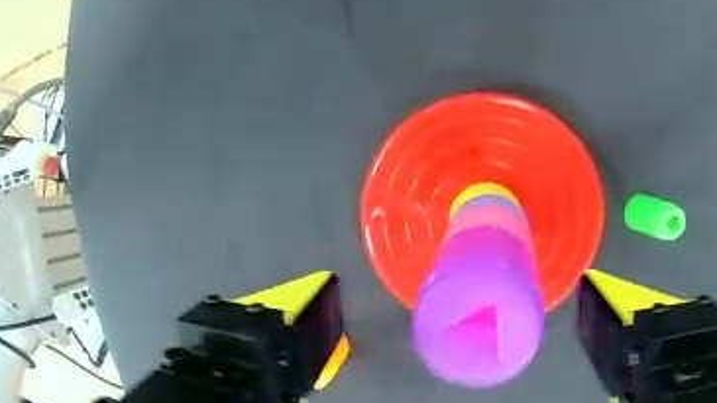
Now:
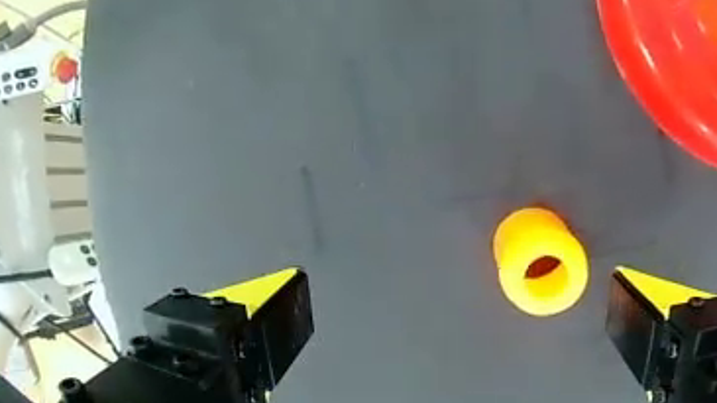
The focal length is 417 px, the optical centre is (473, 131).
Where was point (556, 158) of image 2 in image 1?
[345, 305]
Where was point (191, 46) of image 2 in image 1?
[149, 209]
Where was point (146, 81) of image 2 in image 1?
[124, 223]
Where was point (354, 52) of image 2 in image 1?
[239, 236]
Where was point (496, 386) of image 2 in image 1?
out of view
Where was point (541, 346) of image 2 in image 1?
[349, 395]
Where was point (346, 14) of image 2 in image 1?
[232, 212]
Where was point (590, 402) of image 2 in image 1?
out of view
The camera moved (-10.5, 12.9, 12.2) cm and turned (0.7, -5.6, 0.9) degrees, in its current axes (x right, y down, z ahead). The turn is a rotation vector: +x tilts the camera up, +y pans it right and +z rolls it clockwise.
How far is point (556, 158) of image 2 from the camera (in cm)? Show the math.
Match in image 1: (345, 305)
Lens distortion: too large to triangulate
Depth by eye ≈ 17.7 cm
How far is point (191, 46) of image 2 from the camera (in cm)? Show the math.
Match in image 1: (149, 209)
Lens distortion: too large to triangulate
Depth by eye ≈ 19.5 cm
